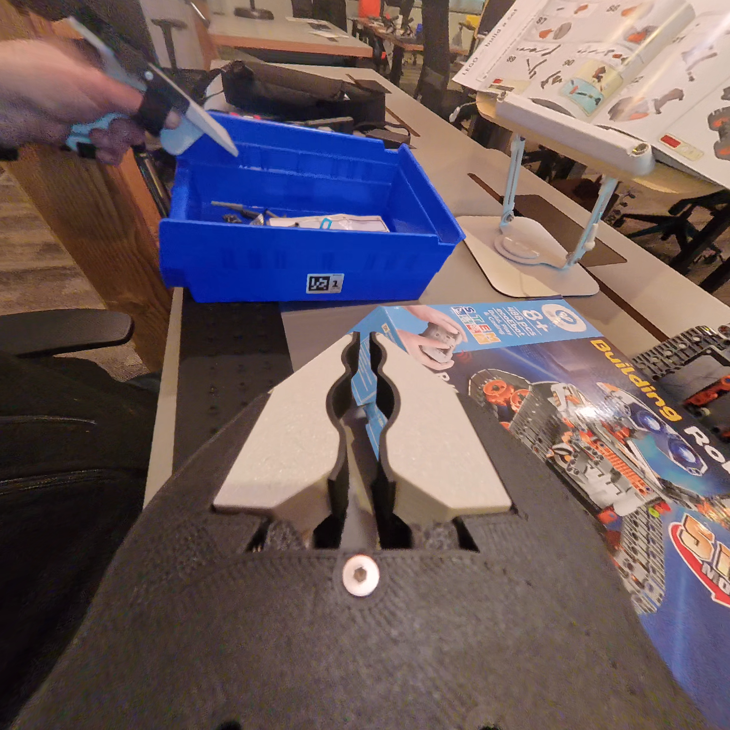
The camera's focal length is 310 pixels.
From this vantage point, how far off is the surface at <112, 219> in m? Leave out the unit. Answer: 0.631
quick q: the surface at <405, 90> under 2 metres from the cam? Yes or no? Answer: no
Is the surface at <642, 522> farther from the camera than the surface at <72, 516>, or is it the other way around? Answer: surface at <72, 516>
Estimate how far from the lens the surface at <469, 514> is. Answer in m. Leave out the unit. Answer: 0.063
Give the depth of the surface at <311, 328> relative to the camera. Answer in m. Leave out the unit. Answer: 0.353
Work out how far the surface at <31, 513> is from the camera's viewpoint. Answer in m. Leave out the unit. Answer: 0.191
